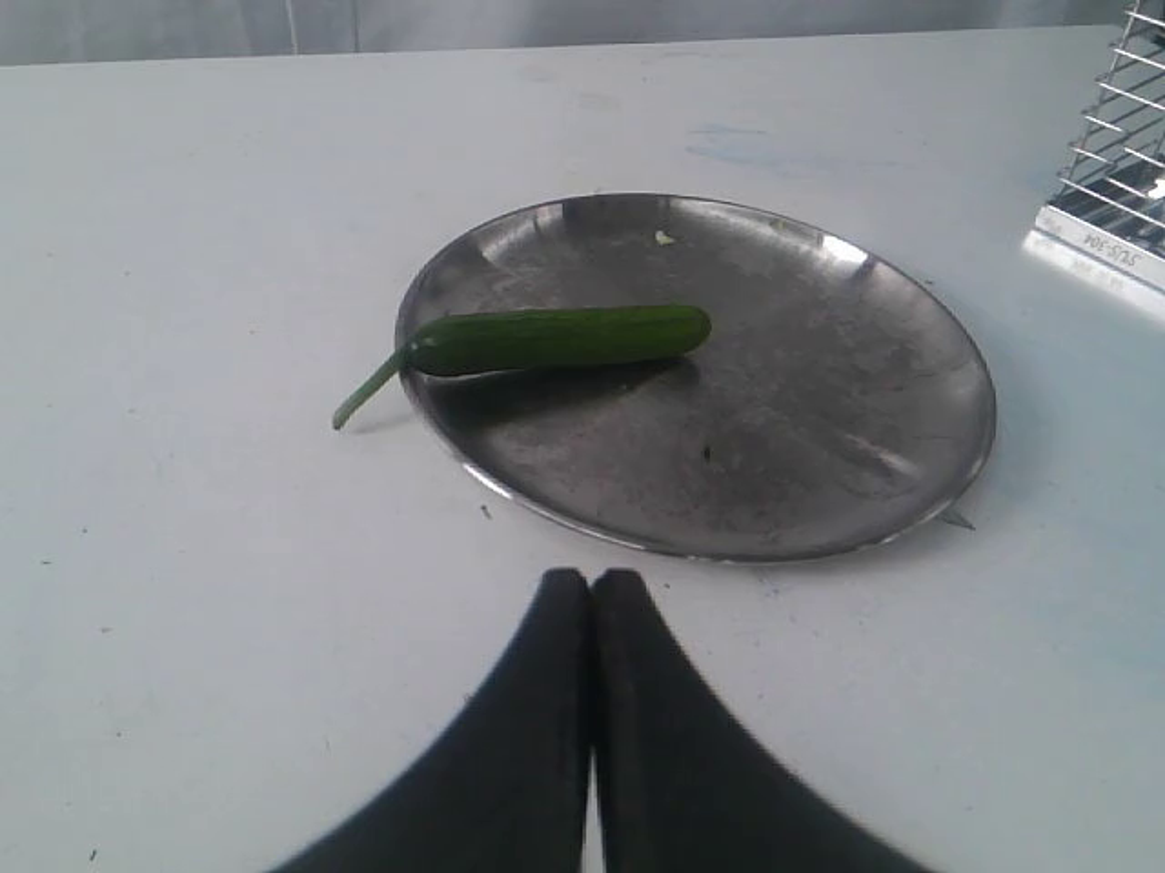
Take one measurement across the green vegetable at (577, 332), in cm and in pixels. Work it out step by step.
Actual size ≈ 13.7 cm
Endpoints: (370, 377), (698, 307)
Size in pixels = √((698 - 370)² + (377 - 307)²) = 335 px
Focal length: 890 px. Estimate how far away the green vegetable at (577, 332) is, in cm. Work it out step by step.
Distance = focal length × actual size / size in pixels = 890 × 13.7 / 335 = 36.4 cm
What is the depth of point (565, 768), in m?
0.07
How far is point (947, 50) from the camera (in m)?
0.84
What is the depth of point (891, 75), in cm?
76.3
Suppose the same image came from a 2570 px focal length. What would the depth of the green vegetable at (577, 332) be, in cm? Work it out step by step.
Distance = focal length × actual size / size in pixels = 2570 × 13.7 / 335 = 105.1 cm
